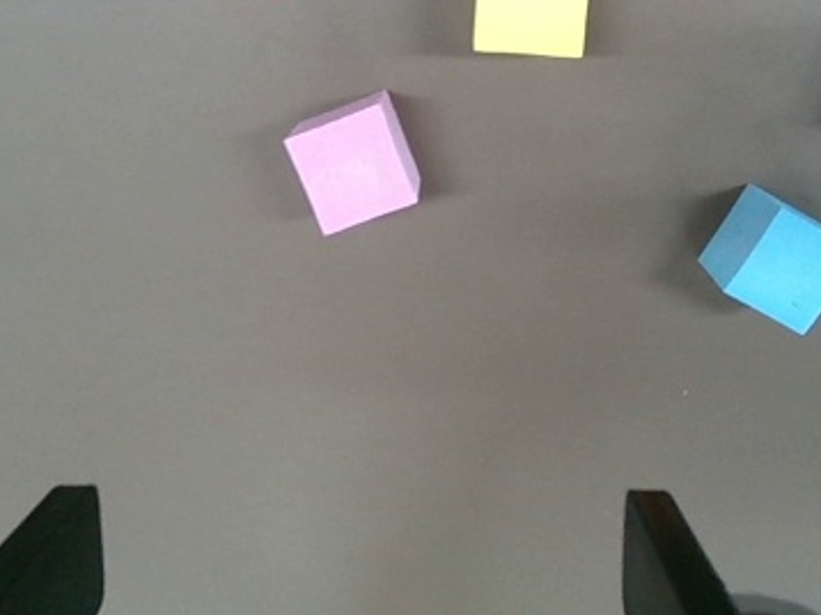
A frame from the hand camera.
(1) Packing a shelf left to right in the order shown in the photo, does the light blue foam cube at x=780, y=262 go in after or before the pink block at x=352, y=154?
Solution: After.
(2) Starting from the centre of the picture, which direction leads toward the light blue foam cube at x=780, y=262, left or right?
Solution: Right.
